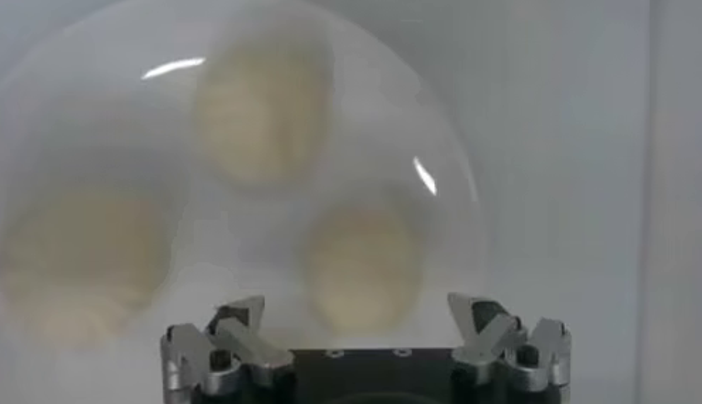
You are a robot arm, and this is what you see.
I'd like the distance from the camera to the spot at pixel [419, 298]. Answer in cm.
It's 33.8 centimetres away.
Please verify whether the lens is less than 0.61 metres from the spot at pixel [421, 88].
yes
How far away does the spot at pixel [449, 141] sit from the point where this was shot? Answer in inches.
That's 13.8 inches.
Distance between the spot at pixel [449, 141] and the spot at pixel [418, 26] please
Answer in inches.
That's roughly 3.5 inches.
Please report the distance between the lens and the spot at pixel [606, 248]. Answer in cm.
41.4 centimetres from the camera.
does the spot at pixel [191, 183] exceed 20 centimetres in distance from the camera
yes
